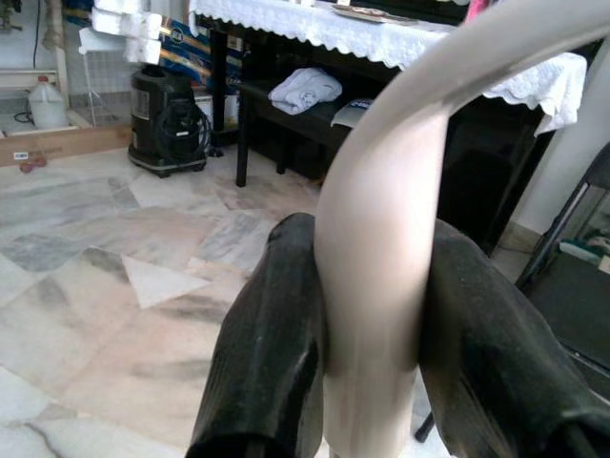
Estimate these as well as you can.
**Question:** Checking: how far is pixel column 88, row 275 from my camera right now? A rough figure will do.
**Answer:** 1.09 m

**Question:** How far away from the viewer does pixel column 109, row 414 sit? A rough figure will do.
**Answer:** 0.79 m

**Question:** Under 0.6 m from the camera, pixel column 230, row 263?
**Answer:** no

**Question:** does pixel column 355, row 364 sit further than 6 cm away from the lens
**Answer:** yes

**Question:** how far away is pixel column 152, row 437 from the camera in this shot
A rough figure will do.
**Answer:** 0.77 m

